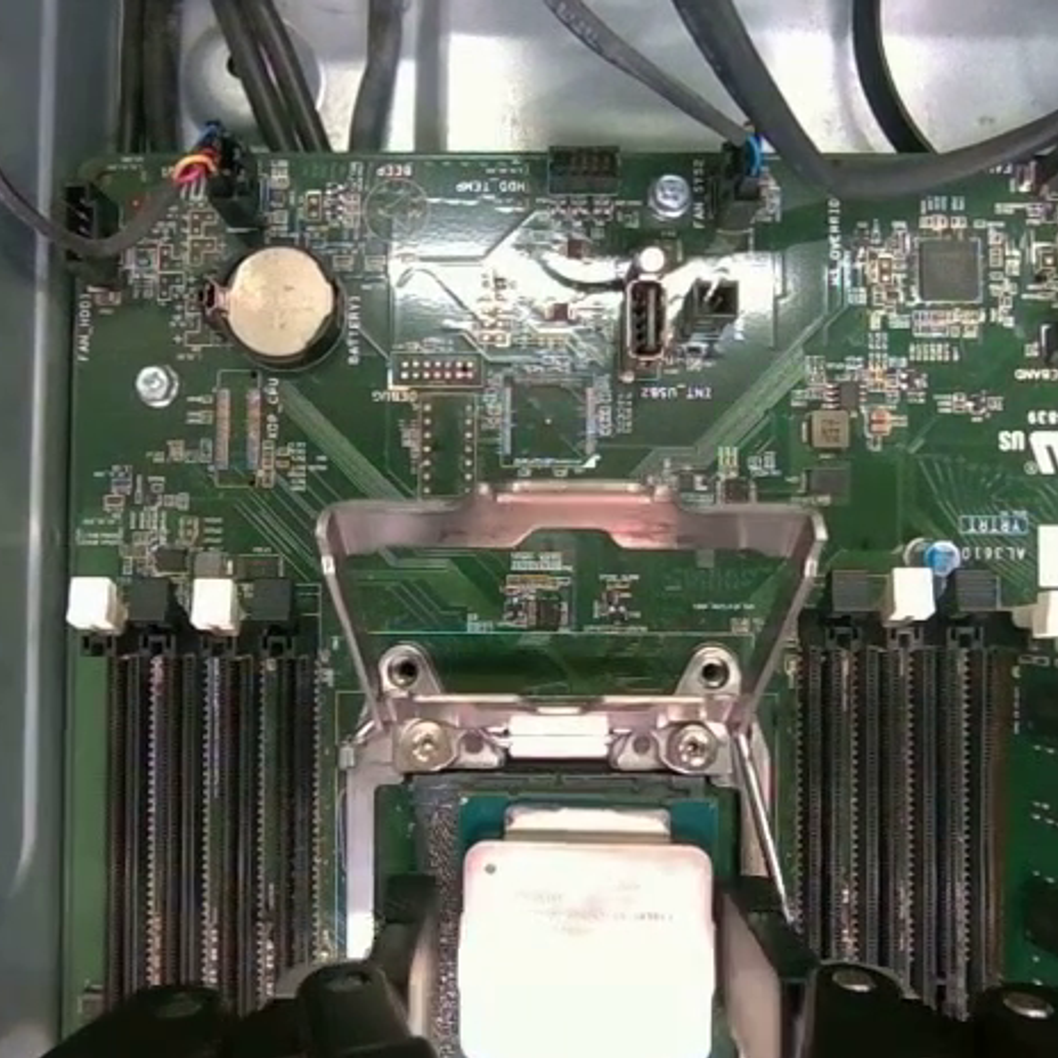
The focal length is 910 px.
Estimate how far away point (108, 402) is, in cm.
16.6
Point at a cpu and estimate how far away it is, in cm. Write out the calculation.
Location: (587, 947)
Endpoints: (457, 949), (714, 949)
Apparent size = 714 - 457 = 257 px
Actual size ~ 4.4 cm
Depth = focal length * actual size / apparent size = 910 * 4.4 / 257 = 15.6 cm
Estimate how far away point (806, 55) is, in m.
0.18
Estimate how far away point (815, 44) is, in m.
0.18
